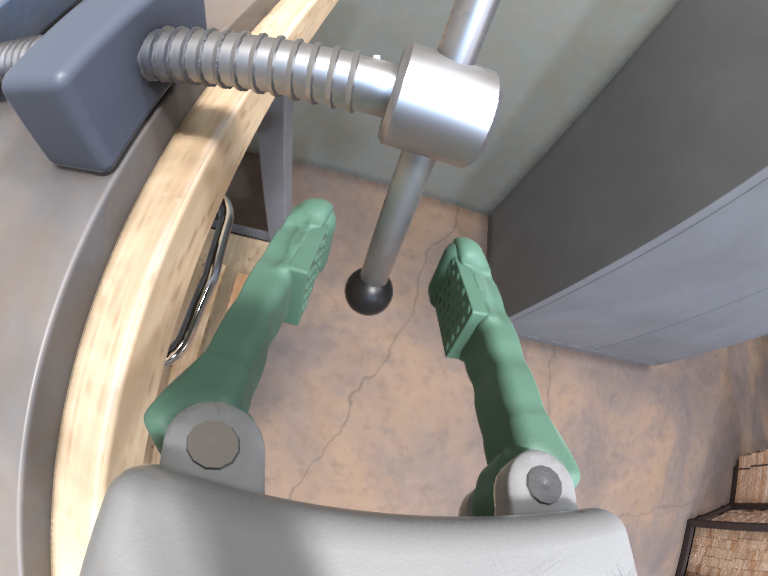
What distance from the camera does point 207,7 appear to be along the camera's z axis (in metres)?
0.129

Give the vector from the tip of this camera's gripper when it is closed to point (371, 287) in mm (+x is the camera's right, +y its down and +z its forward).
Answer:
(-6, 13, 12)

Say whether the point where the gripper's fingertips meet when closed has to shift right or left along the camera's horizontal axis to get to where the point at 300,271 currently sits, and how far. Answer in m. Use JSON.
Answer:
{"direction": "left", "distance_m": 0.023}

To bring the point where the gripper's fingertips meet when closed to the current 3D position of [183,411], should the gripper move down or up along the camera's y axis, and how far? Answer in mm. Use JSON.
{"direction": "down", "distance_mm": 35}

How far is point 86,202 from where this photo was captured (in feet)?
0.283

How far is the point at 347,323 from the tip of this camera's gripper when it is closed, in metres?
0.918

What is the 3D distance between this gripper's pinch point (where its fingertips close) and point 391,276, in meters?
0.985

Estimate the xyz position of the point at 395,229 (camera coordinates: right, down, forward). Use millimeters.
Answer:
(4, -21, 127)

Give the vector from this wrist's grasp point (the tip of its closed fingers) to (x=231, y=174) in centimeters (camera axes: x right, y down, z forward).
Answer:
(-7.4, -4.2, 2.2)

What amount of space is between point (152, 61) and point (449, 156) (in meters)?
0.099

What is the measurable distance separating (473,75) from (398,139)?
0.093 feet

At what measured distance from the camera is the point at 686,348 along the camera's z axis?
3.153ft

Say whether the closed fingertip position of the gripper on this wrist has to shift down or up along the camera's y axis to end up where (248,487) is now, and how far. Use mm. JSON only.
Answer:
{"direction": "down", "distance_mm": 45}

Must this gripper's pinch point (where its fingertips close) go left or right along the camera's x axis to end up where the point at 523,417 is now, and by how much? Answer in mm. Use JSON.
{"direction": "right", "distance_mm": 33}

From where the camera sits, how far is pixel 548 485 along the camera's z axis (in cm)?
6.1

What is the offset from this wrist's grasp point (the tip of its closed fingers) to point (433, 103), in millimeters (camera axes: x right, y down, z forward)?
(13, -35, -50)

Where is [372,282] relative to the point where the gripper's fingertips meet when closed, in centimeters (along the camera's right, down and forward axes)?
(-0.5, 1.1, 1.1)

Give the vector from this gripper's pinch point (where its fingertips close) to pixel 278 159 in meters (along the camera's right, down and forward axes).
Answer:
(-0.167, -0.189, 0.388)

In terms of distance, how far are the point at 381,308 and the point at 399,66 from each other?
0.096 m

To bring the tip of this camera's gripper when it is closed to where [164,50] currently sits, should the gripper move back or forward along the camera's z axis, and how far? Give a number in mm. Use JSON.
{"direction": "back", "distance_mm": 57}
